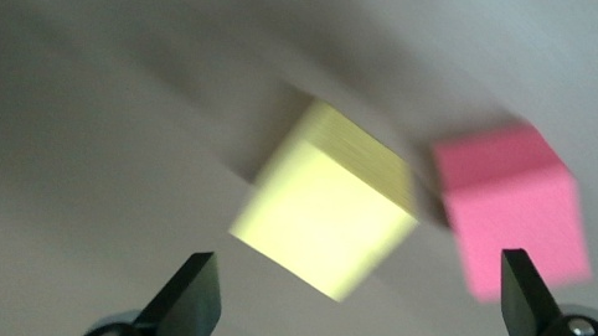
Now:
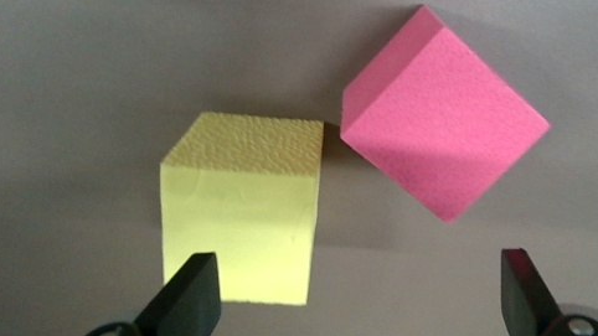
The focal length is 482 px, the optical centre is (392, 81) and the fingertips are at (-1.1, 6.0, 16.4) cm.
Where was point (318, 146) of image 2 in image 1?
[411, 189]
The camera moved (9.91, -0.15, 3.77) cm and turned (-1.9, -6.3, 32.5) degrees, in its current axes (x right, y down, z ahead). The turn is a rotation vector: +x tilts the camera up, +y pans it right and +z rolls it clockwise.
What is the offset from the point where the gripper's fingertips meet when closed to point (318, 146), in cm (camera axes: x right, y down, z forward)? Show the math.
In image 1: (411, 189)
Lens distortion: small
With the camera's turn undone = (411, 189) rotated by (1.9, 6.3, -32.5) degrees = (513, 133)
Disparity in x = 513 − 318 = 195 px
Pixels from centre = 513 − 392 = 121 px
Depth = (focal length × move right − pixels from centre × move ahead) / disparity = (482 × 9.91 − 121 × 3.77) / 195 = (4776.62 − 456.17) / 195 = 4320.45 / 195 = 22.2 cm
Right of the camera = (x − centre x) × depth / focal length = (318 − 392) × 22.2 / 482 = -3.4 cm
Down from the camera = (y − centre y) × depth / focal length = (146 − 81) × 22.2 / 482 = 3.0 cm
Offset = (right, down, depth) − fingertips = (-3.4, 3.0, 22.2) − (-1.1, 6.0, 16.4) = (-2.3, -3.0, 5.8) cm
Between the fingers? no
